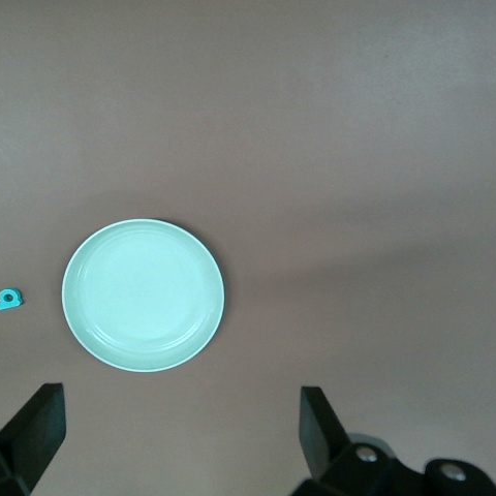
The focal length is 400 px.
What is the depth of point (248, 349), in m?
0.541
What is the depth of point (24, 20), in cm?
44.1
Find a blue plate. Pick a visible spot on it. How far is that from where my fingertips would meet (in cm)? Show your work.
Where the fingertips would meet: at (186, 395), depth ≈ 16.4 cm
Blue plate: at (144, 284), depth ≈ 51.2 cm
Ahead = object depth - fingertip depth = 51.2 - 16.4 = 34.8 cm
Right of the fingertips ≈ -7.6 cm
Down from the fingertips ≈ -1.5 cm
Distance = √(ahead² + right² + down²) = √(34.8² + (-7.6)² + (-1.5)²) = 35.7 cm
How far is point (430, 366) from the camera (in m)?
0.560
